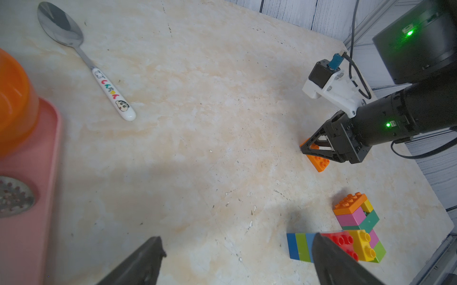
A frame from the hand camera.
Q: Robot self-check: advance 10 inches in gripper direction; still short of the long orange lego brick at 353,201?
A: no
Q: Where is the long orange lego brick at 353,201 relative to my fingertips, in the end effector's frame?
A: 211 millimeters right, then 114 millimeters down, then 153 millimeters forward
